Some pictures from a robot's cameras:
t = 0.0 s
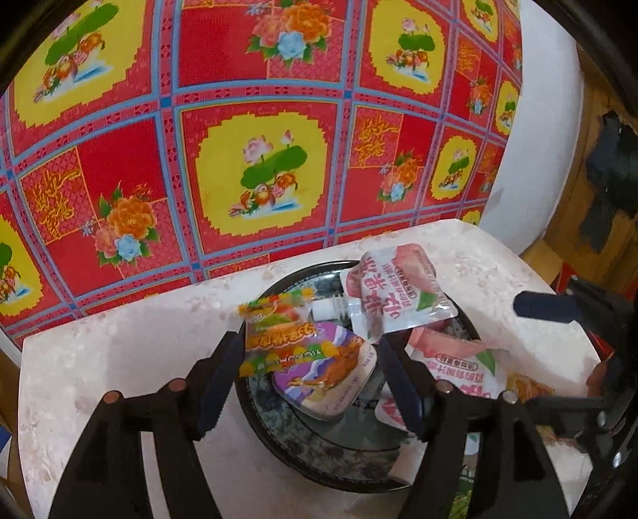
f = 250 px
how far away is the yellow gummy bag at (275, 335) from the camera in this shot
About 127 mm
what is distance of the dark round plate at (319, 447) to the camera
About 108 mm
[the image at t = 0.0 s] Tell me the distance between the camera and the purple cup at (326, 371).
About 131 mm
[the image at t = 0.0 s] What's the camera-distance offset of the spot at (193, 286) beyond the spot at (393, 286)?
About 37 mm
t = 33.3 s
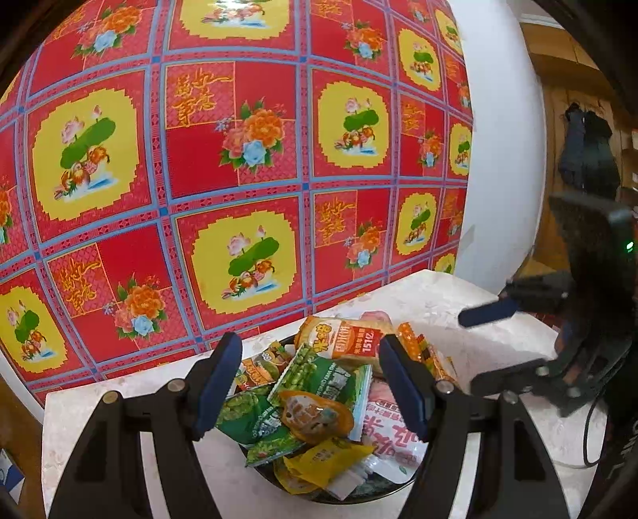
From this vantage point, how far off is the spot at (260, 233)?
About 247 mm
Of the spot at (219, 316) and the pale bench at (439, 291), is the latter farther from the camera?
Yep
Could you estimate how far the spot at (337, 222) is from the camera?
About 296 mm
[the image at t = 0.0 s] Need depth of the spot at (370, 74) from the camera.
About 162 mm
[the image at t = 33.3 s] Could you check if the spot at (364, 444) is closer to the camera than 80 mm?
Nope
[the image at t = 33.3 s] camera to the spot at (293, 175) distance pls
About 241 mm
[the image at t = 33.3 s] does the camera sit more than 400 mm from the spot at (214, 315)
Nope
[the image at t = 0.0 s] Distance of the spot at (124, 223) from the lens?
About 152 mm
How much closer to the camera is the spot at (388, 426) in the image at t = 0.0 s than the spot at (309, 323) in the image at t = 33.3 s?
83 mm
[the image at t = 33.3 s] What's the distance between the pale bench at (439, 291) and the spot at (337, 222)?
About 186 mm
